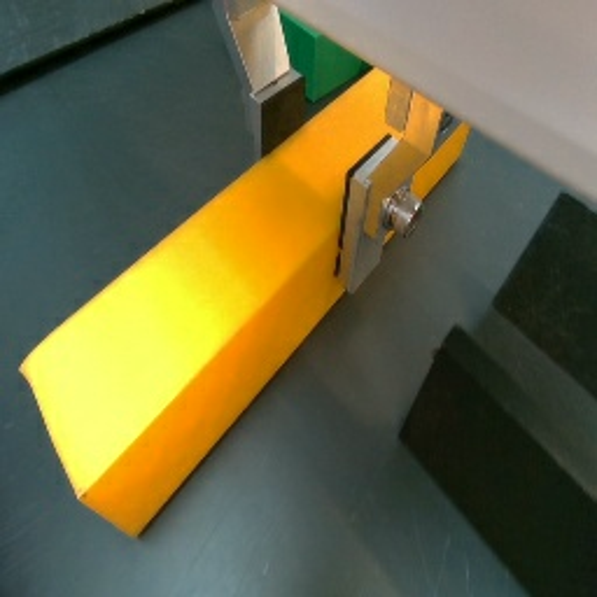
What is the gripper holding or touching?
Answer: A long yellow block
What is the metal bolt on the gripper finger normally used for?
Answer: Fastening parts together
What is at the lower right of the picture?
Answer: It is a black, block-shaped object with a groove or step in it.
Compute the depth of pixel <413, 574> in camera coordinates. (in centimetres)
Answer: 11.1
The bar at <211, 304> and pixel <500, 418>: distance? (in centimetres)
Answer: 7.8
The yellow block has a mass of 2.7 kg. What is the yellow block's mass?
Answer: The yellow block's mass is 2.7 kg.
Does pixel <530, 353> or pixel <535, 462> sit farther from the camera?
Answer: pixel <530, 353>
The bar at <211, 304> is how far from the camera? (in centimetres)
Answer: 10.5
